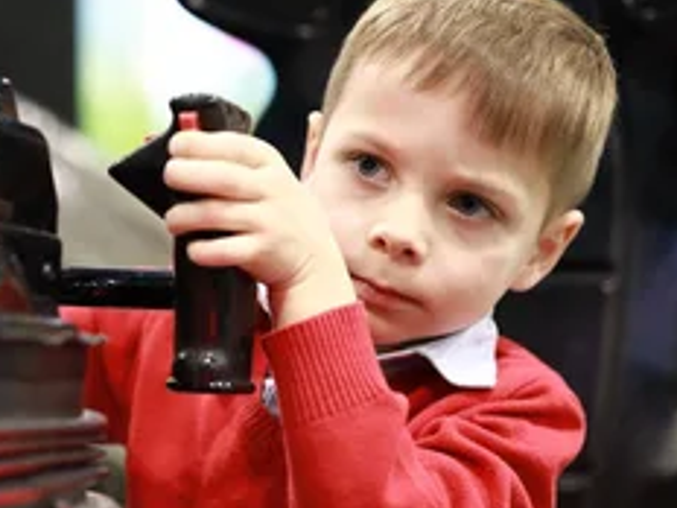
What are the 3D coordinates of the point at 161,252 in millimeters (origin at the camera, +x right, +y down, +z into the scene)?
(-94, -1, 1010)

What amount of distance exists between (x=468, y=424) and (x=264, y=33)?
1.49 feet

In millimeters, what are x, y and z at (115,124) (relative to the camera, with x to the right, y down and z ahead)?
(-616, -360, 5250)

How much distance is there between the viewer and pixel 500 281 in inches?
37.4

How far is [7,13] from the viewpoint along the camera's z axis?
4603 millimetres

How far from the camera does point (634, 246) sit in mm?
1254

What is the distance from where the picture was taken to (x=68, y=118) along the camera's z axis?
4727mm

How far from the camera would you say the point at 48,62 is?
15.5 ft

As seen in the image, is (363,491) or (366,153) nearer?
(363,491)

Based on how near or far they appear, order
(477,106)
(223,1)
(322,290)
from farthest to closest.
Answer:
(223,1) → (477,106) → (322,290)

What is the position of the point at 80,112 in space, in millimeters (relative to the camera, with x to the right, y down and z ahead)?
(-665, -367, 4899)

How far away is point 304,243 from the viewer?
73cm

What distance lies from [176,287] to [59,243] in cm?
6

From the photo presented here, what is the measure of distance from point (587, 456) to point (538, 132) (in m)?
0.37

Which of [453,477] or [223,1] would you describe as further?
[223,1]

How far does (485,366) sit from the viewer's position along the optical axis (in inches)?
37.6

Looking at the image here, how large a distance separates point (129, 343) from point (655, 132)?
409 mm

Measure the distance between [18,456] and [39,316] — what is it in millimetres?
52

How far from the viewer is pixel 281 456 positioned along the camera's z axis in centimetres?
94

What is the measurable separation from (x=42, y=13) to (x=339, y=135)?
3.85 metres

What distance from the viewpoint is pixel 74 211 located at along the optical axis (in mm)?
872

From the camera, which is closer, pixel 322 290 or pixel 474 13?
pixel 322 290

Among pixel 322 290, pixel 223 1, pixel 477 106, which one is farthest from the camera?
pixel 223 1
